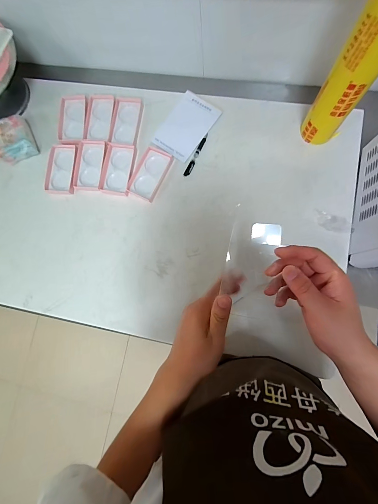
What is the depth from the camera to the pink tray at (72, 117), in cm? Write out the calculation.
Opposite edges: (74, 96), (69, 143)
Real size parallel to the image plane ≈ 14.7 cm
Size in pixels = √((74 - 69)² + (143 - 96)²) = 47 px
Focal length ≈ 240 px
Depth = focal length × real size / size in pixels = 240 × 14.7 / 47 = 75.1 cm
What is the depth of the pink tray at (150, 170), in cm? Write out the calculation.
Opposite edges: (161, 150), (137, 196)
Real size parallel to the image plane ≈ 15.0 cm
Size in pixels = √((161 - 137)² + (196 - 150)²) = 52 px
Depth = focal length × real size / size in pixels = 240 × 15.0 / 52 = 69.2 cm
